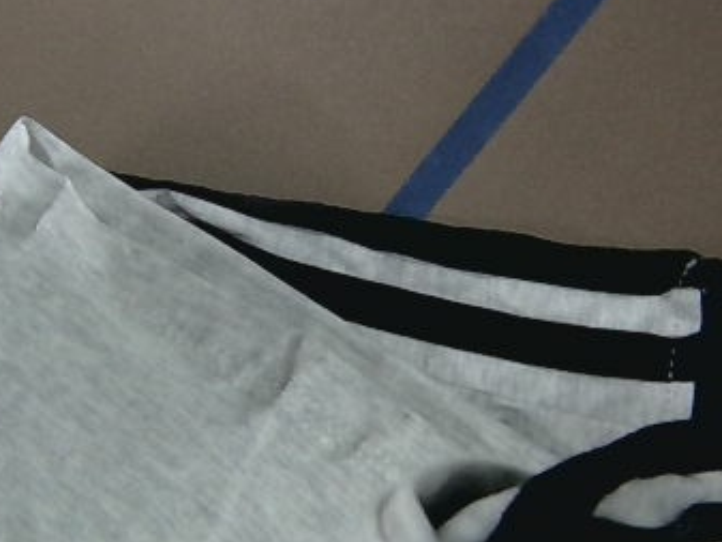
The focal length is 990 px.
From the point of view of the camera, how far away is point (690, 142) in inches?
9.89

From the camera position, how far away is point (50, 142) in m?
0.248

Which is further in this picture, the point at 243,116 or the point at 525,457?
the point at 243,116

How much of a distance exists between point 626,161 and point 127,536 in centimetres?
16.0

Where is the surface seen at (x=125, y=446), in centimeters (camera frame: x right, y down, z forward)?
(-6.2, 4.7, 25.8)

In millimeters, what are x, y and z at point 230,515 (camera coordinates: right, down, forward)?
(-34, 63, 253)

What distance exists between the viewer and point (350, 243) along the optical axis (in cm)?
26.1

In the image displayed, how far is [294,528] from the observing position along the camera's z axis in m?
0.250

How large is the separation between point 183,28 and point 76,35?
3.3cm

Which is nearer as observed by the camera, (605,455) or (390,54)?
(605,455)

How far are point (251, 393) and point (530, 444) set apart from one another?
70 millimetres

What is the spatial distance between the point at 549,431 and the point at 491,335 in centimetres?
2.7

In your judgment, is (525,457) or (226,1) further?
(226,1)

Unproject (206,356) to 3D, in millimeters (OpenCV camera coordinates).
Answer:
(-39, 22, 250)

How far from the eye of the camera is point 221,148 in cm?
27.1

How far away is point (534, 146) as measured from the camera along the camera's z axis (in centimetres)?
25.7

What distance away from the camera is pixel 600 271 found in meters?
0.251

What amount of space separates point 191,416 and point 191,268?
0.039 meters

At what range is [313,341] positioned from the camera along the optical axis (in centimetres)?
24.9

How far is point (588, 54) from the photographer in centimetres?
25.7

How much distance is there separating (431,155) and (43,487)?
5.38 inches
